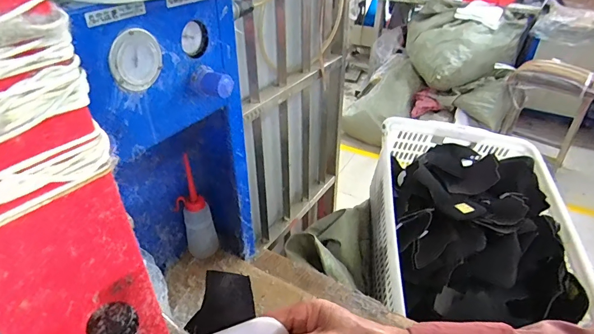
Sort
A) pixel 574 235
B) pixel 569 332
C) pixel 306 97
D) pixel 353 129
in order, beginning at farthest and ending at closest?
1. pixel 353 129
2. pixel 306 97
3. pixel 574 235
4. pixel 569 332

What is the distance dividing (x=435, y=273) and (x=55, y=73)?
815mm

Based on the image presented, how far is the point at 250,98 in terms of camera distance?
2.552 feet

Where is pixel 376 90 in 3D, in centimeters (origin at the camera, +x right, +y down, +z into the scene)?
(45.9, -44.2, 223.6)

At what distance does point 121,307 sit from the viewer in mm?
160

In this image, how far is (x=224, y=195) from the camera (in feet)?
2.221

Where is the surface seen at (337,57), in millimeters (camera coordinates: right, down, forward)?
(102, -278, 983)

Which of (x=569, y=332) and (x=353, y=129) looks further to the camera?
(x=353, y=129)

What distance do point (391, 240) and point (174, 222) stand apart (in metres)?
0.410

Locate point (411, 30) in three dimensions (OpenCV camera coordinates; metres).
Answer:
(0.694, -0.826, 2.341)

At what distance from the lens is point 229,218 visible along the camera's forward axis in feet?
2.285

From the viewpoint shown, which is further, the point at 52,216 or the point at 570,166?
the point at 570,166

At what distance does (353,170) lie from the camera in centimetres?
205.7

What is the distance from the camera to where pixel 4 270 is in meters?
0.133

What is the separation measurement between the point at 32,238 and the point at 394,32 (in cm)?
256.2

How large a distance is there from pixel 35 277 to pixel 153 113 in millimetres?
291

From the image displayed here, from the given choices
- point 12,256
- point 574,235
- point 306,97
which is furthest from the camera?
point 306,97

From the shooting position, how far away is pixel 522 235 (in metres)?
0.805

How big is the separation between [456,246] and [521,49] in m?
1.686

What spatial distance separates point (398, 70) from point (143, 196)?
2086mm

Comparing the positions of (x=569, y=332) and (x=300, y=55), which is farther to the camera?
(x=300, y=55)

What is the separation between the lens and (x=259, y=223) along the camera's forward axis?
37.92 inches

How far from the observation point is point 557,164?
1.994 meters
